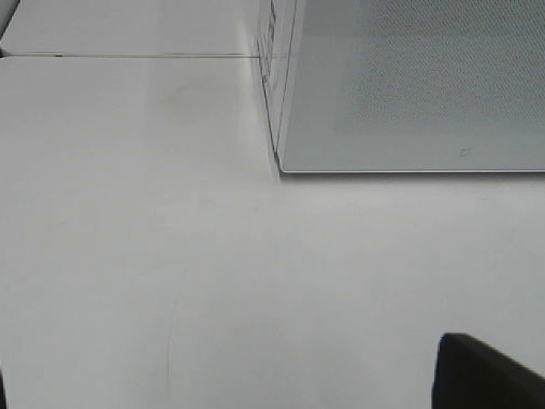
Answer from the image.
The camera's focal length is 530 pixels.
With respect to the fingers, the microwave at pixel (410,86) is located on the right.
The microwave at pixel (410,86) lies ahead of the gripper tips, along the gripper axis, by 37.3 centimetres.
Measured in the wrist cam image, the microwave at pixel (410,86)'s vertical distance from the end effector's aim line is 2.8 centimetres up.
